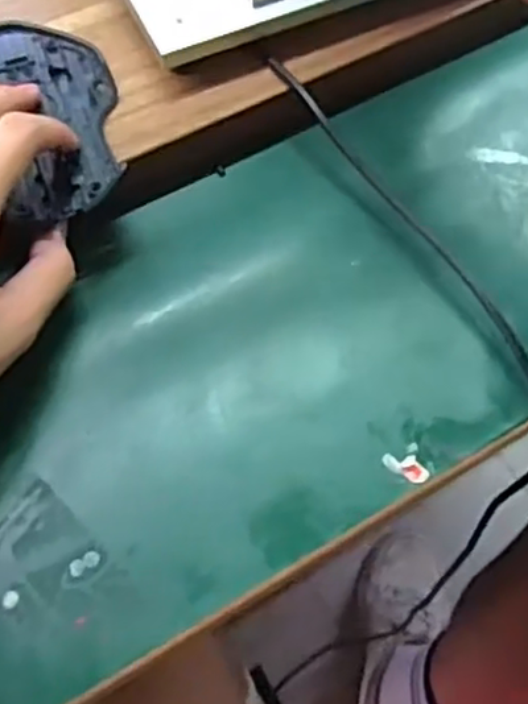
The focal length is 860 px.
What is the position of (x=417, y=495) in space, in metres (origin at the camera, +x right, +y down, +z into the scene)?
(0.063, 0.057, 0.352)

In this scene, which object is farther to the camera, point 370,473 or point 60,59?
point 60,59

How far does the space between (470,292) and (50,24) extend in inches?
9.30

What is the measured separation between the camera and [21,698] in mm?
317

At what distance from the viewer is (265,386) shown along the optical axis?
14.41 inches

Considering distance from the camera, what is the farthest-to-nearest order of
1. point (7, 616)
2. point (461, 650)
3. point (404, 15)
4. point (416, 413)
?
1. point (461, 650)
2. point (404, 15)
3. point (416, 413)
4. point (7, 616)

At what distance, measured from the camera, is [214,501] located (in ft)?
1.15

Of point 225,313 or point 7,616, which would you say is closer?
point 7,616

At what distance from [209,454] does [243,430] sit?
1.7 centimetres

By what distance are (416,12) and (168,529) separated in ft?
0.88

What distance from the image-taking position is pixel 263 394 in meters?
0.36

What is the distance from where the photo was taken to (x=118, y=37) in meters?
0.40

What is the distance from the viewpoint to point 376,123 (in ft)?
1.34

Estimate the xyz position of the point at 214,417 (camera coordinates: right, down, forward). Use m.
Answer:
(-0.020, 0.026, 0.359)

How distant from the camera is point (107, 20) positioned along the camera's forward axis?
408 mm

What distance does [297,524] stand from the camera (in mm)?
344

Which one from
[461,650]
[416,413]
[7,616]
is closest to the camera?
[7,616]

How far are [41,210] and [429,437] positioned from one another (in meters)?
0.19

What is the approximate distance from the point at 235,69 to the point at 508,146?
0.14 metres

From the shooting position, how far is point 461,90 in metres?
0.42

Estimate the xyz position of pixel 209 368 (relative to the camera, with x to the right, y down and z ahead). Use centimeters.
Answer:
(-2.3, 0.6, 36.7)

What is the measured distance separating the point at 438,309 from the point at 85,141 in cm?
17.4
